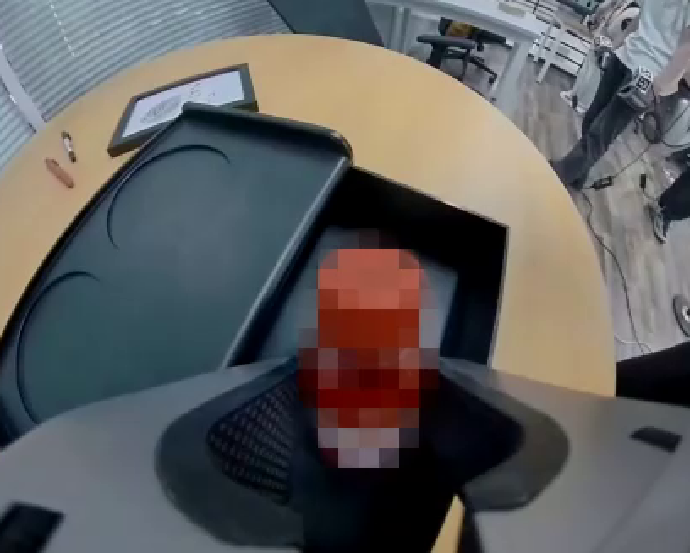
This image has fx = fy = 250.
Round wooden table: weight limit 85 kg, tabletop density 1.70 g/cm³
### Now determine: pixel (164, 268) or the box at (479, 249), which is farther from the camera?
The more distant is the box at (479, 249).

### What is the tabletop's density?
1.70 g/cm³

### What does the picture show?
A gripper's view of a round wooden table with a dark open container, its lid-like panel and a framed picture, with people standing in the room behind.

### In three-dimensional space, how far apart are the box at (479, 249) and pixel (330, 14)? In millimeters, please.
It's about 1015 millimetres.

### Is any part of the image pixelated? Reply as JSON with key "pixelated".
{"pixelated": true}

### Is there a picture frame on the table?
Yes, a dark-framed picture is lying on the table.

